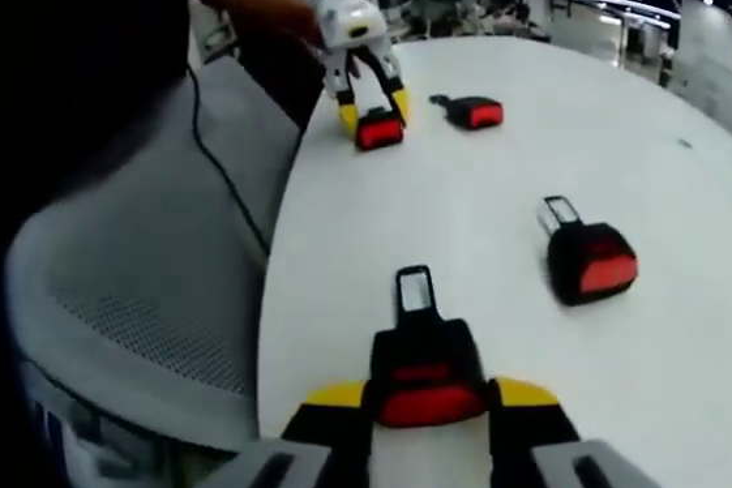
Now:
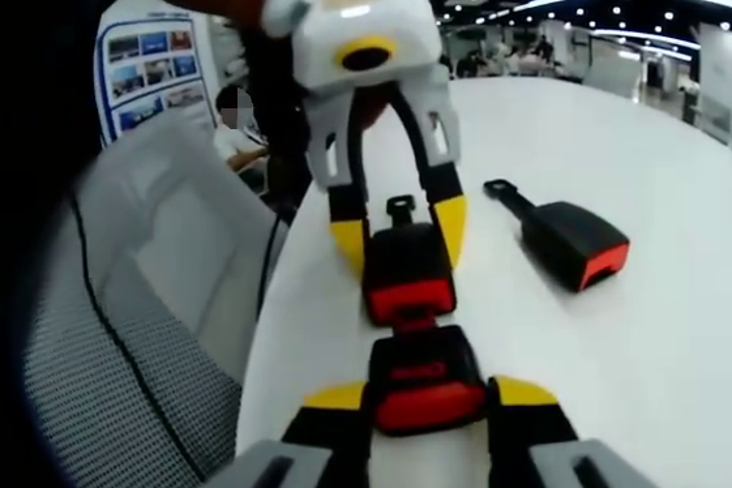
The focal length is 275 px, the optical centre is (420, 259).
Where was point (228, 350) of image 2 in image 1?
[274, 180]
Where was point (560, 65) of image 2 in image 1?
[536, 27]
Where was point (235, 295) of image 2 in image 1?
[276, 156]
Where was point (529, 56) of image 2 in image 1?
[503, 17]
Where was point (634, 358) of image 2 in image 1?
[506, 152]
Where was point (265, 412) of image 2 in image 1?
[302, 190]
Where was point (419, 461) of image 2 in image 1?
[386, 183]
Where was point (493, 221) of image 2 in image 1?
[432, 111]
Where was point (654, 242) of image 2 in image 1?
[540, 118]
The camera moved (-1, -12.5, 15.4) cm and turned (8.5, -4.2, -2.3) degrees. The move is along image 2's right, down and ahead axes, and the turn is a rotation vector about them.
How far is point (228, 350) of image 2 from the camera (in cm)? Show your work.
Match in image 1: (274, 180)
Lens distortion: too large to triangulate
Depth ≈ 16.0 cm
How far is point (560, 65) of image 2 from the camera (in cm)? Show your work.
Match in image 1: (536, 27)
Lens distortion: too large to triangulate
Depth ≈ 368.9 cm
